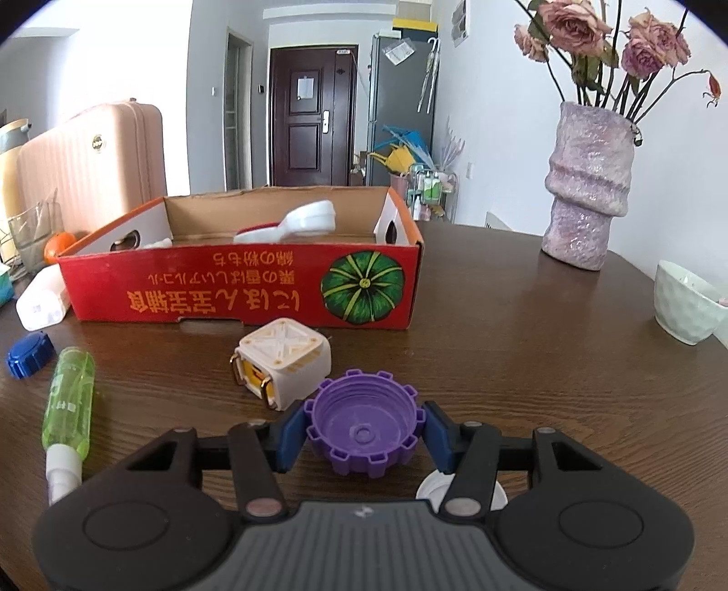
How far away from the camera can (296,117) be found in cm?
384.9

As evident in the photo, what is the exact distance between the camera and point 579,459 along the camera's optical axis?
70 millimetres

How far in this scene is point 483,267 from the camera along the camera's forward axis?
0.382 meters

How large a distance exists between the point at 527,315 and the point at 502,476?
19.0 cm

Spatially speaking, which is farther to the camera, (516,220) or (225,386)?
(516,220)

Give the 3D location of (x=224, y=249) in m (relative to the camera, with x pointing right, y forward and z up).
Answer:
(-0.096, 0.215, 0.055)

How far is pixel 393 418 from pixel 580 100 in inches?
18.86

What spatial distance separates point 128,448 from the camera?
14.9 centimetres

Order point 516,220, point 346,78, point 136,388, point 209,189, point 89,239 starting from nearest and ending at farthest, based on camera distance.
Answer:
point 136,388 → point 89,239 → point 516,220 → point 209,189 → point 346,78

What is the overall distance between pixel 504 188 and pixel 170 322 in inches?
51.34

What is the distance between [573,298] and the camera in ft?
1.098

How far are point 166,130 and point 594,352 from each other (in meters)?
2.989

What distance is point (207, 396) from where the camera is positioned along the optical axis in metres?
0.192

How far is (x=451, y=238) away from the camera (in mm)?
466

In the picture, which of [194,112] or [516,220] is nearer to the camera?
[516,220]

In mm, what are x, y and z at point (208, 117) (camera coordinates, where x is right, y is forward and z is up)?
(-1404, 2371, 1900)

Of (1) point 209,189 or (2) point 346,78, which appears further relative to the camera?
(2) point 346,78

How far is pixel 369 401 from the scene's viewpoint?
0.143m

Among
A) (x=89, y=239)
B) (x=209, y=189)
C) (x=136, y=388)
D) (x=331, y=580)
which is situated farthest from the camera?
(x=209, y=189)

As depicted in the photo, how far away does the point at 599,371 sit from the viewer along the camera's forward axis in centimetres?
22.5

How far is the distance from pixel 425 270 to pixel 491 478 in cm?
31.5

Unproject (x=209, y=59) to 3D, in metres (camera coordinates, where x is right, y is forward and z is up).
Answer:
(-1.368, 2.028, 2.374)

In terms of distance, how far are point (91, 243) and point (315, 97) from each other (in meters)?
4.562
